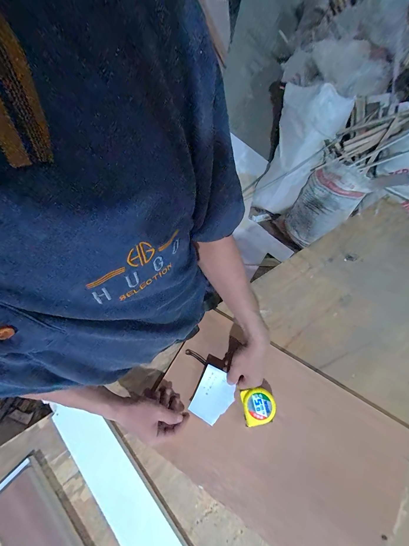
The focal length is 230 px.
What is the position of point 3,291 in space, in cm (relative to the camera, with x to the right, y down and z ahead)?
(-12.2, 1.1, 13.8)

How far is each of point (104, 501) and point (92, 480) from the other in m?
0.045

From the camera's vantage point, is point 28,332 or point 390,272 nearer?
point 28,332

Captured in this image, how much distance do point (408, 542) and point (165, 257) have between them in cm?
69.5

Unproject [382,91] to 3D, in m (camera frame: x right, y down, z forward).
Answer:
(0.845, -0.861, 1.076)

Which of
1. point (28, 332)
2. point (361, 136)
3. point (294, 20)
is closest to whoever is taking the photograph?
point (28, 332)

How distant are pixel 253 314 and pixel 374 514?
1.502 ft

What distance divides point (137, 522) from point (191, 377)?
272 mm

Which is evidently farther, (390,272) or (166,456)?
(390,272)

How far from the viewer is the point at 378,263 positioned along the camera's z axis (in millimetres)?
588

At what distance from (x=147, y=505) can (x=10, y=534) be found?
0.844 ft

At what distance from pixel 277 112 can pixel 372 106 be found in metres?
0.514

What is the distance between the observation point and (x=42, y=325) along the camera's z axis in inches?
6.70

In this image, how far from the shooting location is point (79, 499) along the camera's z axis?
0.471 metres

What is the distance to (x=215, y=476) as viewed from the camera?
1.515ft

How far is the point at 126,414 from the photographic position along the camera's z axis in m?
0.422

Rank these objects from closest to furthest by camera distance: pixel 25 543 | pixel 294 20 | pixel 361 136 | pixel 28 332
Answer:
pixel 28 332 → pixel 25 543 → pixel 361 136 → pixel 294 20

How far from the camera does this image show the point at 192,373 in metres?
0.515

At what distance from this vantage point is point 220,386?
48.0 centimetres

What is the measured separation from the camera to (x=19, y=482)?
46.4cm

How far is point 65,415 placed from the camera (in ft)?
1.665

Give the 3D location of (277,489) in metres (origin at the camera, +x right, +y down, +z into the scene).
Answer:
(0.149, 0.441, 0.462)
